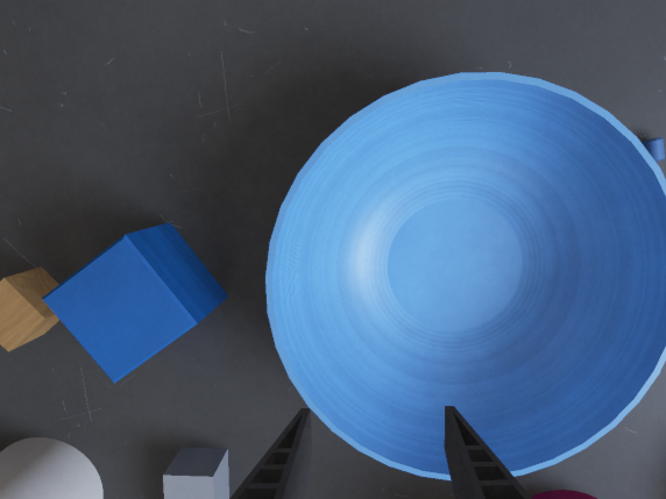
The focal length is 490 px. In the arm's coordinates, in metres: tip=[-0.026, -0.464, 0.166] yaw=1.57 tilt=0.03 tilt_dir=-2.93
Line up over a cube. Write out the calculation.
Cube: pixel (135, 298)
Where the gripper would land: (377, 294)
Error right in the image ≈ -0.117 m
Error up in the image ≈ 0.013 m
Image right, in the arm's axes = (cos(yaw), sin(yaw)) = (cos(1.57), sin(1.57)) = (0.001, 1.000)
Image up, in the arm's axes = (-sin(yaw), cos(yaw)) = (-1.000, 0.001)
Move = error right × image right + error up × image up = -0.117 × (0.001, 1.000) + 0.013 × (-1.000, 0.001) = (-0.013, -0.117) m
Goal = tip + move = (-0.026, -0.464) + (-0.013, -0.117) = (-0.039, -0.581) m
Length of the move = √((-0.013)² + (-0.117)²) = 0.118 m
Lined up already (within 0.02 m)? 0.118 ≥ 0.02, so no
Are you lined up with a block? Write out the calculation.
Block: pixel (195, 490)
Where the gripper would land: (377, 294)
Error right in the image ≈ -0.108 m
Error up in the image ≈ -0.109 m
Image right, in the arm's axes = (cos(yaw), sin(yaw)) = (cos(1.57), sin(1.57)) = (0.001, 1.000)
Image up, in the arm's axes = (-sin(yaw), cos(yaw)) = (-1.000, 0.001)
Move = error right × image right + error up × image up = -0.108 × (0.001, 1.000) + (-0.109) × (-1.000, 0.001) = (0.109, -0.108) m
Goal = tip + move = (-0.026, -0.464) + (0.109, -0.108) = (0.083, -0.572) m
Length of the move = √(0.109² + (-0.108)²) = 0.153 m
Lined up (within 0.02 m)? 0.153 ≥ 0.02, so no
